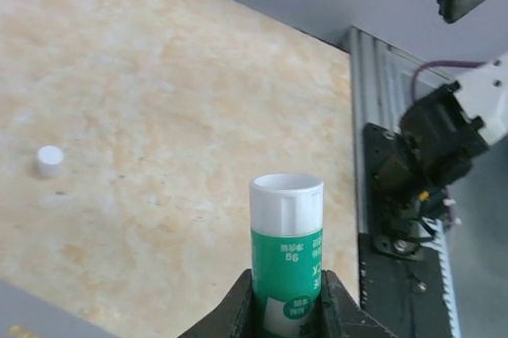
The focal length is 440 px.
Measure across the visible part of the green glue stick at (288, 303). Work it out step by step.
True size ≈ 1.6 cm
Opposite edges: (256, 303), (314, 303)
Size in the image = 314 − 256 = 58 px
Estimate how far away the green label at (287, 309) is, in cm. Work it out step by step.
True size ≈ 1.6 cm
Opposite edges: (258, 310), (315, 309)
Size in the image = √((315 − 258)² + (310 − 309)²) = 57 px
Depth = focal length × true size / size in the image = 440 × 1.6 / 57 = 12.4 cm
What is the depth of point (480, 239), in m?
0.60
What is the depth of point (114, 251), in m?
0.38
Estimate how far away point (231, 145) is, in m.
0.49
